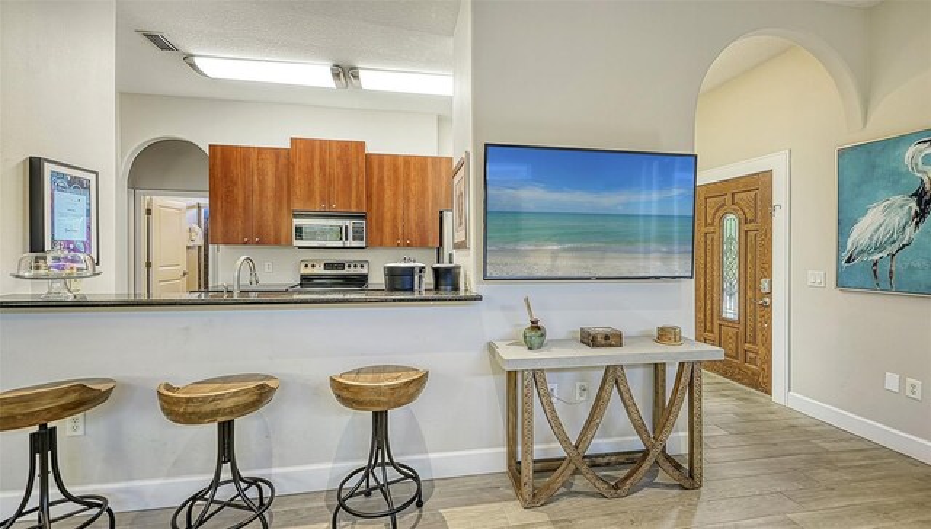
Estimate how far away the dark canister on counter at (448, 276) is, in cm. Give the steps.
Opposite edges: (433, 277), (460, 277)
Real size ~ 17.4 cm
Apparent size = 460 - 433 = 27 px
Focal length ~ 430 px
Distance from the camera = focal length * real size / apparent size = 430 * 17.4 / 27 = 277.1 cm
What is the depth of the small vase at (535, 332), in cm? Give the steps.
Opposite edges: (534, 318), (534, 350)
Real size ~ 17.0 cm
Apparent size = 350 - 318 = 32 px
Distance from the camera = focal length * real size / apparent size = 430 * 17.0 / 32 = 228.4 cm
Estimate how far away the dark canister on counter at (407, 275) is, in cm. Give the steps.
Opposite edges: (383, 275), (425, 275)
Real size ~ 25.6 cm
Apparent size = 425 - 383 = 42 px
Distance from the camera = focal length * real size / apparent size = 430 * 25.6 / 42 = 262.1 cm
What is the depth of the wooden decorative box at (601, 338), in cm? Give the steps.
Opposite edges: (579, 337), (623, 337)
Real size ~ 23.8 cm
Apparent size = 623 - 579 = 44 px
Distance from the camera = focal length * real size / apparent size = 430 * 23.8 / 44 = 232.6 cm
